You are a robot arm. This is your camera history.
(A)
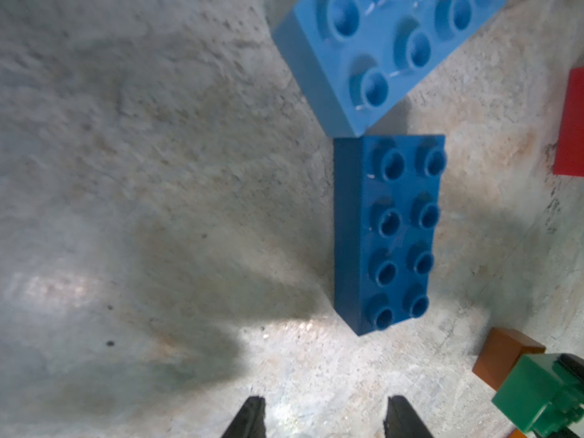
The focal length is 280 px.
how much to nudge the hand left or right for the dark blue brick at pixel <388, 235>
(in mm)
The off-center distance of the dark blue brick at pixel <388, 235> from the gripper centerline is 20 mm to the right.
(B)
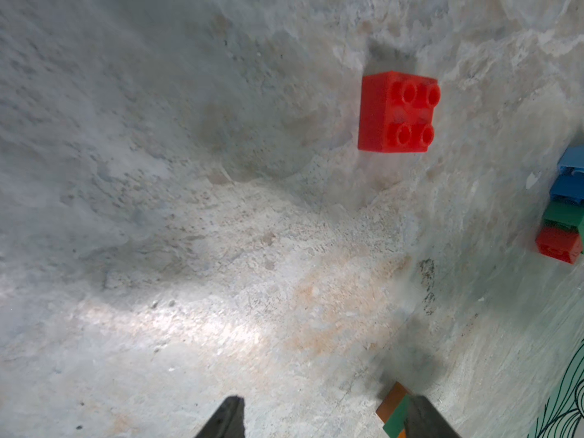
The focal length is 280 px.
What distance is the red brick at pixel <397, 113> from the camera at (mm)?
In this image, the depth of the red brick at pixel <397, 113> is roughly 128 mm.
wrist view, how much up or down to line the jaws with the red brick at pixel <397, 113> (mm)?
In the gripper frame, the vertical correction needed to align with the red brick at pixel <397, 113> is 82 mm up.
